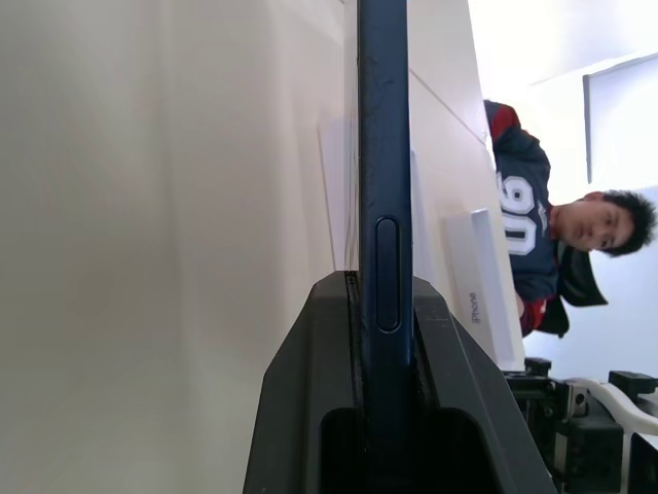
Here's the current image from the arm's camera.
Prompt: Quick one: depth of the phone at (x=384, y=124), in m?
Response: 0.066 m

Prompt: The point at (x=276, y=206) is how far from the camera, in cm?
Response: 18.5 cm

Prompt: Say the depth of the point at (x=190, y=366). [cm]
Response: 13.2 cm

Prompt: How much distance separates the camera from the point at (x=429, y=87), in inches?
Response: 17.0 in

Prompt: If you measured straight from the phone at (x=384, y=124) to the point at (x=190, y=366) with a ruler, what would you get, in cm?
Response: 10.3 cm

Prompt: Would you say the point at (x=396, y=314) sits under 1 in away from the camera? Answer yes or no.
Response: no

